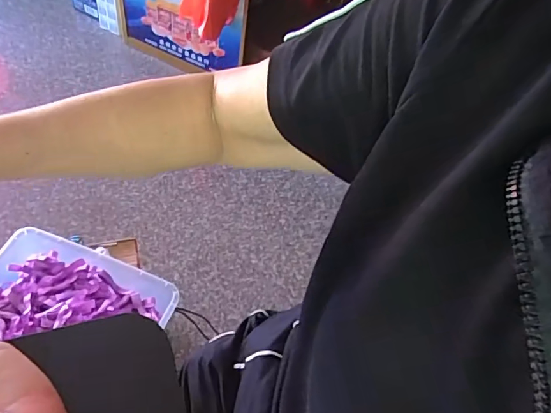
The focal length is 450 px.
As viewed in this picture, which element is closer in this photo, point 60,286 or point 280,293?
point 60,286

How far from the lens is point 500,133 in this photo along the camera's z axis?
195 millimetres

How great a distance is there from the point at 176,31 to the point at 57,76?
1.604 feet

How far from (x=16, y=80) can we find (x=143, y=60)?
1.642 ft

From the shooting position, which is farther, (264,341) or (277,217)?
(277,217)

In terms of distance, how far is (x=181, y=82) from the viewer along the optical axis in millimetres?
347

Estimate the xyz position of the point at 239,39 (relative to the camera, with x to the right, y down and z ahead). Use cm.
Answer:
(-12.9, -59.4, 155.3)

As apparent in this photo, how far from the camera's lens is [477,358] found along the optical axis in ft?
0.686

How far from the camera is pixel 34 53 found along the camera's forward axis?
167.5 cm

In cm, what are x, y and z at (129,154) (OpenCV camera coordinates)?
(-10.8, -3.9, 32.0)

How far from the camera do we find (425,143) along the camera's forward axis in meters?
0.221

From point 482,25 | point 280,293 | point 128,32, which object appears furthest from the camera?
point 128,32

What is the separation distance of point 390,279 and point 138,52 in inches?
71.29

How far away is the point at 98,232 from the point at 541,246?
118.7cm

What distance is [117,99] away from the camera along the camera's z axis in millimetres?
306

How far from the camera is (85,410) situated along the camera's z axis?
26.6 cm

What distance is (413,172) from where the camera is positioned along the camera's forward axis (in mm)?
230

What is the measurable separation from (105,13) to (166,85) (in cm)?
177.7

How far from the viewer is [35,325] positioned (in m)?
0.612

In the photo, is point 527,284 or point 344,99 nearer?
point 527,284

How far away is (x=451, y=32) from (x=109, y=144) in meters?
0.219

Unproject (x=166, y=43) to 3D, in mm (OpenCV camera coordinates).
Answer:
(-431, -646, 1701)

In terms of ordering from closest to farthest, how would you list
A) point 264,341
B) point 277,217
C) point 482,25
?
point 482,25 < point 264,341 < point 277,217
